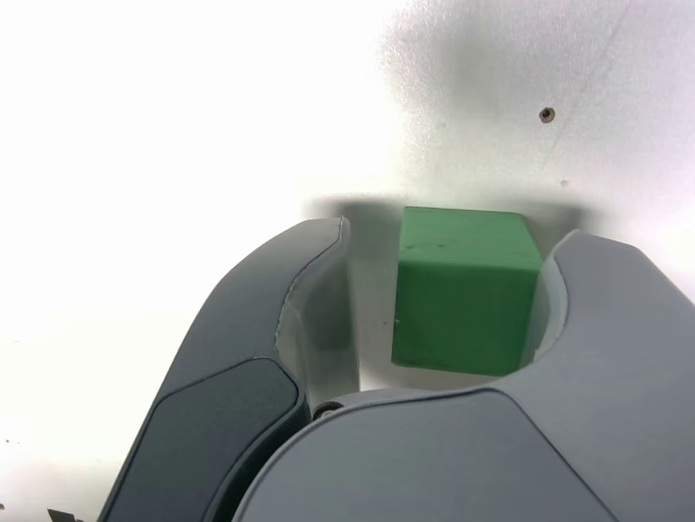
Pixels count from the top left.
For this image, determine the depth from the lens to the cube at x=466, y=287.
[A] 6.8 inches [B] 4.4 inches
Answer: [B] 4.4 inches
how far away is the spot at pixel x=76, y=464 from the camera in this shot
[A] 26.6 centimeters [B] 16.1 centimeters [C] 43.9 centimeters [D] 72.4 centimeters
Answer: [A] 26.6 centimeters
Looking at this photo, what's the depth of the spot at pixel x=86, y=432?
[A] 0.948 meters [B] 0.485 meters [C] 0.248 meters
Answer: [C] 0.248 meters
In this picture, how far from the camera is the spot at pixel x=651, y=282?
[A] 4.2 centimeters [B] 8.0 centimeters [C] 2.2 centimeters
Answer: [B] 8.0 centimeters
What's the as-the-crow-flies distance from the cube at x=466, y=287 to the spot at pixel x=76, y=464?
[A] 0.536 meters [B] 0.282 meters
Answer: [B] 0.282 meters
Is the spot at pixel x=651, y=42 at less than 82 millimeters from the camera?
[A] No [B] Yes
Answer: [A] No
